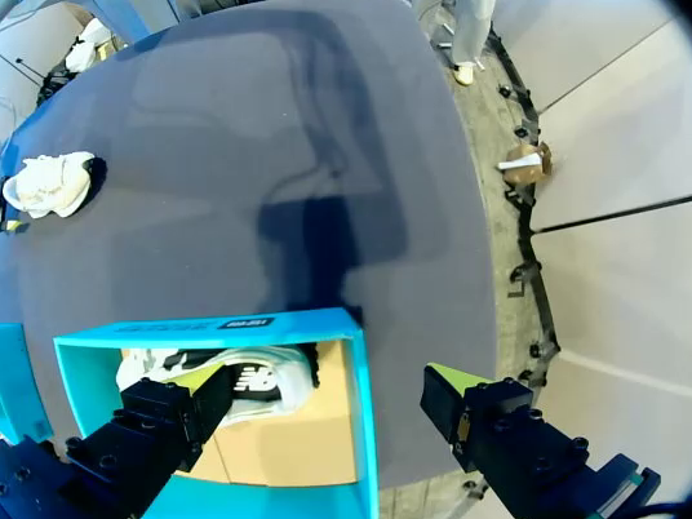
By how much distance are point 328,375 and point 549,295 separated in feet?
4.26

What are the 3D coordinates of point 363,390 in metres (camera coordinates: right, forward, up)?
(0.016, 0.208, -0.108)

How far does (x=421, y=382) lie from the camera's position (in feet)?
1.17

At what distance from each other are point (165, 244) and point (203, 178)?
0.362ft

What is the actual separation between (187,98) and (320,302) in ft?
1.33

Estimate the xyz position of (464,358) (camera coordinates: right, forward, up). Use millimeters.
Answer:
(180, 366, -147)

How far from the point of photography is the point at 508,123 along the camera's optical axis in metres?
1.30

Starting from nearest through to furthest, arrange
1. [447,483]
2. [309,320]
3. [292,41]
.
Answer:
[309,320], [292,41], [447,483]

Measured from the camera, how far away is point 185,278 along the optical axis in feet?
1.09

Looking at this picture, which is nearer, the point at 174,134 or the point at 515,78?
the point at 174,134

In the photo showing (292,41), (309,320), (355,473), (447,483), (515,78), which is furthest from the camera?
(515,78)

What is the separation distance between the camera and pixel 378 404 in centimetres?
34.9

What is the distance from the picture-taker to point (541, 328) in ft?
4.07

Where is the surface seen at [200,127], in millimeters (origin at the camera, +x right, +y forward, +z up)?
(-223, 347, 209)

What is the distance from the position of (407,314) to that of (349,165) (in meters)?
0.22

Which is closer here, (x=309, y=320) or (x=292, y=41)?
(x=309, y=320)

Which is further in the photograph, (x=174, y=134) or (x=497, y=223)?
(x=497, y=223)

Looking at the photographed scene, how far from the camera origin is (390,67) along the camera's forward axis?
1.265ft

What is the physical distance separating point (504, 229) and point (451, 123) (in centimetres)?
107.5

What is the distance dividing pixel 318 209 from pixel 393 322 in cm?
18.0

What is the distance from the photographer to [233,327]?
25.6 centimetres

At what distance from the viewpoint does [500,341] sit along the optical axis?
1.21m

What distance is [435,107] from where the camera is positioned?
0.39 m
